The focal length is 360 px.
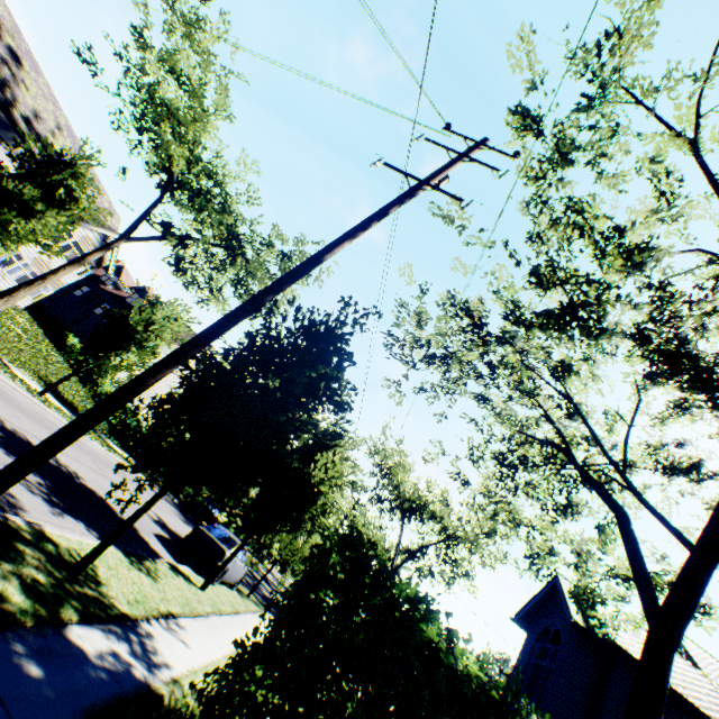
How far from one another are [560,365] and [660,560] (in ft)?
16.5

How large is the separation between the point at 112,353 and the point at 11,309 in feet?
53.1

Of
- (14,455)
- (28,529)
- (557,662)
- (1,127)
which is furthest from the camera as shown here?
(1,127)

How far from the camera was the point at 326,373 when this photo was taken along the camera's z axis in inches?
305

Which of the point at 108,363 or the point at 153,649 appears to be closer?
the point at 153,649

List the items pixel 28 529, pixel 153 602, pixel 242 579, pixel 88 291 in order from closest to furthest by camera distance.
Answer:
pixel 28 529 → pixel 153 602 → pixel 242 579 → pixel 88 291

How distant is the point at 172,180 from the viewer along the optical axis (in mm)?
22812

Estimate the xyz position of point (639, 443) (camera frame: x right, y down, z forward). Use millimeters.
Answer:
(7194, 2148, 9227)

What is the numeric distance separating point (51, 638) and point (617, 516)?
34.4 feet

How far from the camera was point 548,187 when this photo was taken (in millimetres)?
8750

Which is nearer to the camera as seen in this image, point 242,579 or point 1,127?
point 242,579

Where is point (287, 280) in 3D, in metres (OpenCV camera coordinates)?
(-1.16, -1.27, 5.77)

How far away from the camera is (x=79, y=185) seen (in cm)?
1165

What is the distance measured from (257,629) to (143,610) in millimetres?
2823

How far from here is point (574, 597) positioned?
8.89 m

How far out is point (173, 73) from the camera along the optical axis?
19.1 m

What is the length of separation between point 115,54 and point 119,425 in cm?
2314

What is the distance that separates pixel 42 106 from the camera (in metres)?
24.8

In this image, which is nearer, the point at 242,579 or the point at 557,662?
the point at 557,662

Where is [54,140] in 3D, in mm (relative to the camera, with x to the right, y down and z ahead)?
(-21861, -15661, 25766)

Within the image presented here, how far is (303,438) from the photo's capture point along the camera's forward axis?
7.33 meters

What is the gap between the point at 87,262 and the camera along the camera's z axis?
1939 centimetres

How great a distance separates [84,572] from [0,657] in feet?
9.91
